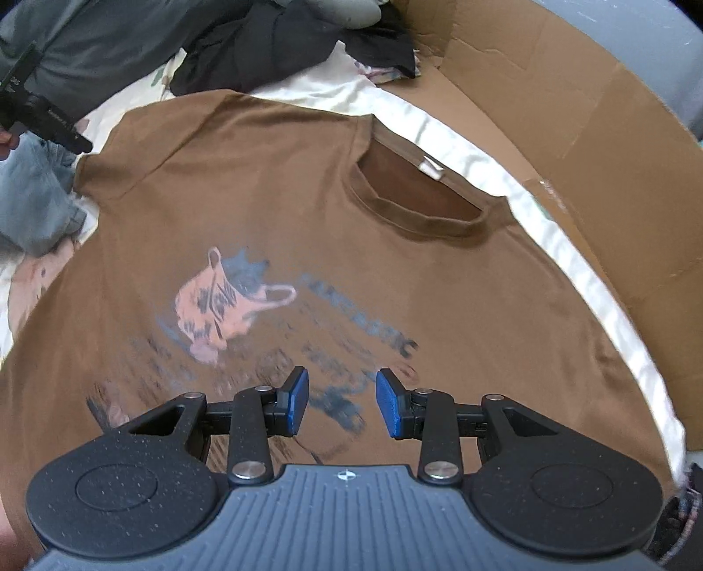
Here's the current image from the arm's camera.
Input: For this image, determine the depth of point (501, 192).
Output: 0.347 meters
Input: For this image, determine the depth of point (449, 236).
Output: 0.315 meters
Input: For this image, determine the depth of point (113, 166).
Output: 0.342 meters
Input: For this image, determine the depth of point (159, 482).
Output: 0.047 meters
Input: For this image, determine the depth of point (548, 477).
Output: 0.049 meters
Input: For this image, determine the depth of point (613, 272).
Output: 0.322 meters
